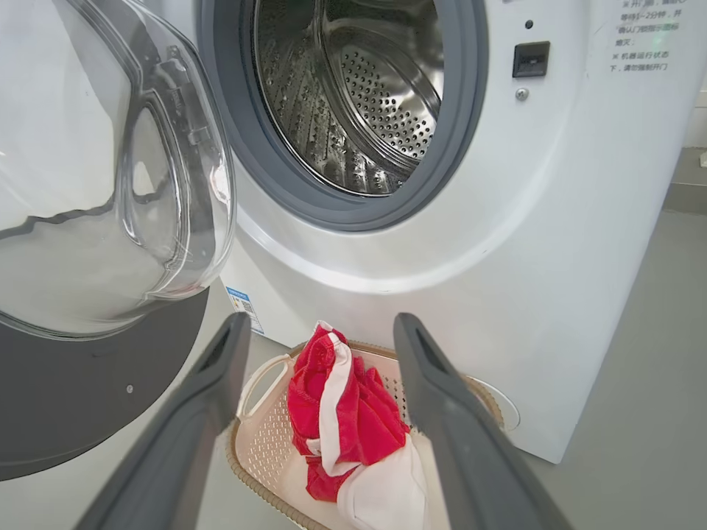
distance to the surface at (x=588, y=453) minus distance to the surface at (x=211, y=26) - 11.0 centimetres.
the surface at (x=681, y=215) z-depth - 85.0 centimetres.
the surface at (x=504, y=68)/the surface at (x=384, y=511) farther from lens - The surface at (x=384, y=511).
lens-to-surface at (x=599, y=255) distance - 29.0 centimetres.
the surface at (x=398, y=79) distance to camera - 60.7 centimetres.
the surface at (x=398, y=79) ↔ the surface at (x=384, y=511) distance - 61.6 centimetres.
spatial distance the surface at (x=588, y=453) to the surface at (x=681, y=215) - 65.8 centimetres.
